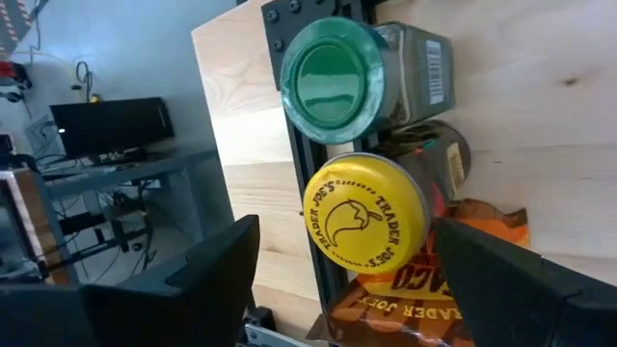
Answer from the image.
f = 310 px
<question>To guide a person at the camera from the orange packet seen at (439, 288) to the green-lidded jar seen at (332, 82), do I say go left or right?
A. left B. right</question>
<answer>A</answer>
<question>If this photo were mirrored top-to-bottom, would the orange packet seen at (439, 288) appear on the right or left of the green-lidded jar seen at (332, 82)?
A. left B. right</question>
<answer>B</answer>
